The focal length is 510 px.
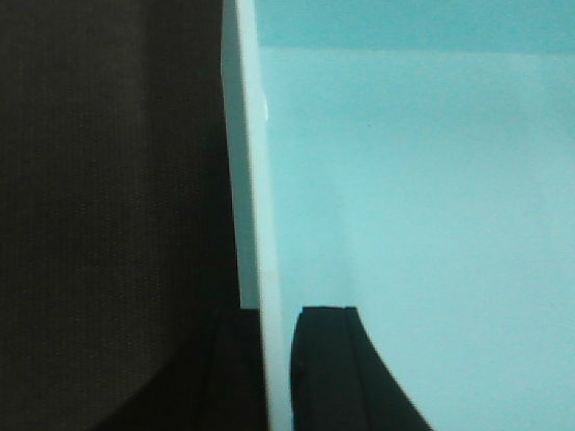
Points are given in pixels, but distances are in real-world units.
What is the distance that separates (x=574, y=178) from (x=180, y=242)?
0.182m

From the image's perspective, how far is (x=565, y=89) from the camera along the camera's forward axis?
0.813 ft

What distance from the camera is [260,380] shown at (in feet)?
0.269

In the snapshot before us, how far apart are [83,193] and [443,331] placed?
0.164 meters

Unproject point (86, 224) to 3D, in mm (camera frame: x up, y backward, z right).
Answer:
(-4, -224, -89)

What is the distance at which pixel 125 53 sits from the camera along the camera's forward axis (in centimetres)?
24.8

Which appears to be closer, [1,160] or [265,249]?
[265,249]

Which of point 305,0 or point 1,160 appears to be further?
point 1,160

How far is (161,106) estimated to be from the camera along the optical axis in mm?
246

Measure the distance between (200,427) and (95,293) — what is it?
6.47 inches

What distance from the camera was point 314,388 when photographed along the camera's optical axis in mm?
80

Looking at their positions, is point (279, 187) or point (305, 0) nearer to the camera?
point (305, 0)

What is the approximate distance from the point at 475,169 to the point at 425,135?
0.086 feet

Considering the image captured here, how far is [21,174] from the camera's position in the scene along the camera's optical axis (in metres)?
0.222

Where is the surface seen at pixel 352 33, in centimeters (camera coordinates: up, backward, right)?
(7.5, -21.1, 2.7)

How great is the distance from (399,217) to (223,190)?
83 millimetres

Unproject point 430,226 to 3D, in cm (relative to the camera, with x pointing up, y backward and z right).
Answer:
(-0.5, -21.7, 6.0)

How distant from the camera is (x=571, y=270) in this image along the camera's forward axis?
0.754 feet

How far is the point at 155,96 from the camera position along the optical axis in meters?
0.247

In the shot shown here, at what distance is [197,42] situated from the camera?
0.260 m

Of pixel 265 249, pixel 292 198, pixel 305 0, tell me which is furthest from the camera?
pixel 292 198

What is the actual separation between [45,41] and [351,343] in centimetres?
22.1

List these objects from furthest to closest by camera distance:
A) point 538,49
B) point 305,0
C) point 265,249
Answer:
1. point 538,49
2. point 305,0
3. point 265,249
